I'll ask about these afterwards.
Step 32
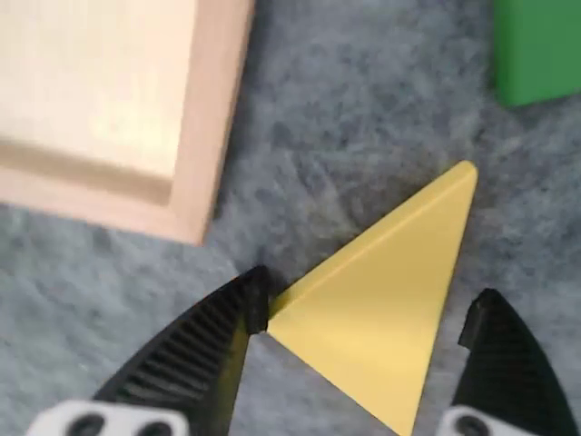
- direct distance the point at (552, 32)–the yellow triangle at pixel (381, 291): 2.7in
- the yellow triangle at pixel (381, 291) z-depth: 4.2in
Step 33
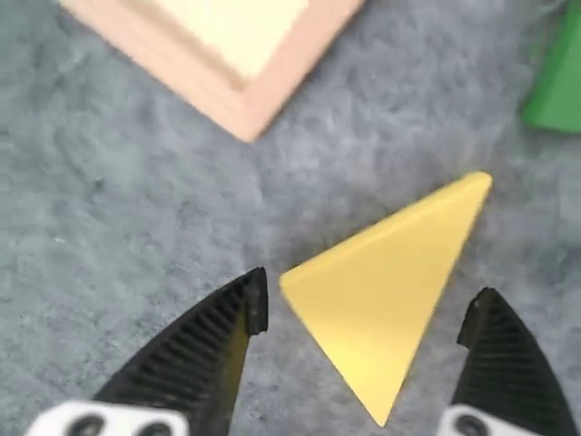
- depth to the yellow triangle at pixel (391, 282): 5.0in
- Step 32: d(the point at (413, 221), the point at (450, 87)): 1.2in
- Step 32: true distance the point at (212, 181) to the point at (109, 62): 1.3in
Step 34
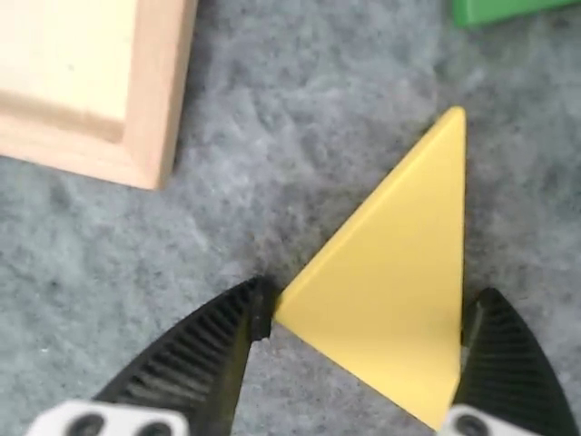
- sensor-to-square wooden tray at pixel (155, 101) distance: 3.6in
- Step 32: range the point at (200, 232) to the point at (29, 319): 2.8in
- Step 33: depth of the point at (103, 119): 4.6in
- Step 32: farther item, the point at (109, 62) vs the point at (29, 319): the point at (29, 319)
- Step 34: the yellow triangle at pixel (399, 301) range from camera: 4.3in
